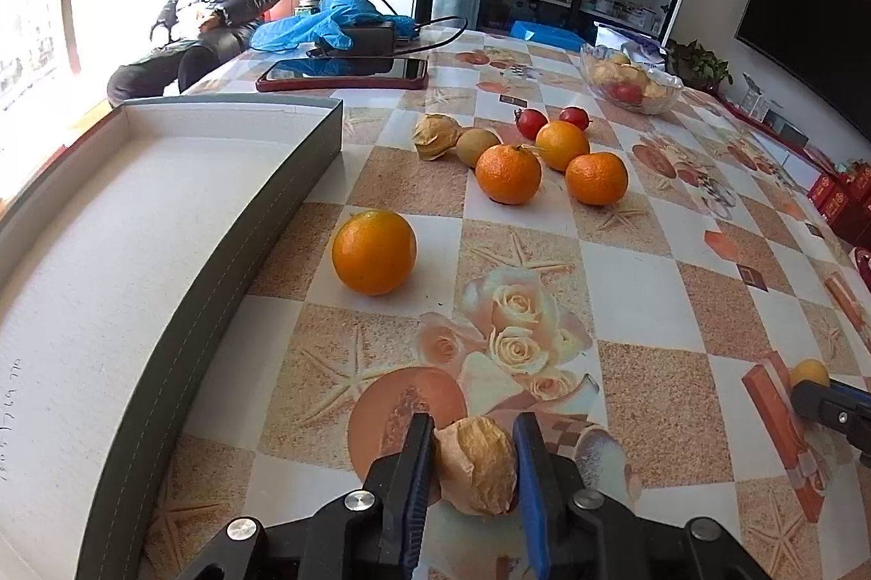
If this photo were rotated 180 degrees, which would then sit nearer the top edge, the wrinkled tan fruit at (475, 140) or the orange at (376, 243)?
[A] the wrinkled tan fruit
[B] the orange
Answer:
B
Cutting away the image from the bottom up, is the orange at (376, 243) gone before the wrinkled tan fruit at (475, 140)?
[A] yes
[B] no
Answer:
A
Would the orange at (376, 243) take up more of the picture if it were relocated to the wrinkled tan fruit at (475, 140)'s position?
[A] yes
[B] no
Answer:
B
